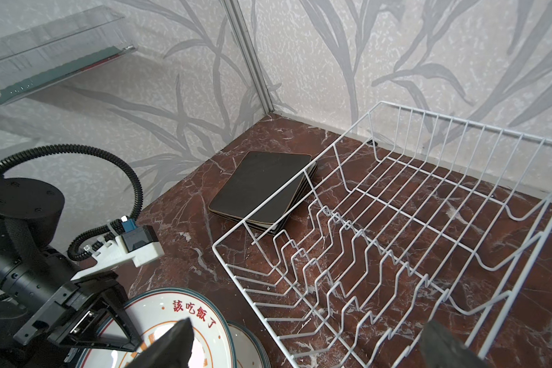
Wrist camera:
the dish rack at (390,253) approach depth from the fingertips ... 0.245 meters
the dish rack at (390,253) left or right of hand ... Right
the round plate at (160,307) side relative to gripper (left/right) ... Left
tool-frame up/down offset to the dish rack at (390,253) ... Down: 0.164 meters
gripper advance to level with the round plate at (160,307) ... 0.157 meters
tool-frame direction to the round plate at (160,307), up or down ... Down
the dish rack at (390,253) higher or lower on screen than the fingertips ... Higher
